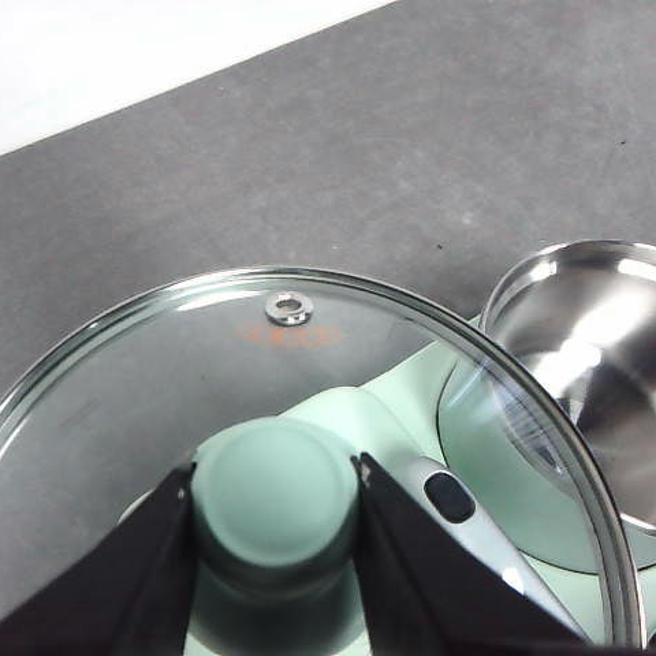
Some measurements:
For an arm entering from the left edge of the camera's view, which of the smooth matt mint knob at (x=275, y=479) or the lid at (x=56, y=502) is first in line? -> the lid
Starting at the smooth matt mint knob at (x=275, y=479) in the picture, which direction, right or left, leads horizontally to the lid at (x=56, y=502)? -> left
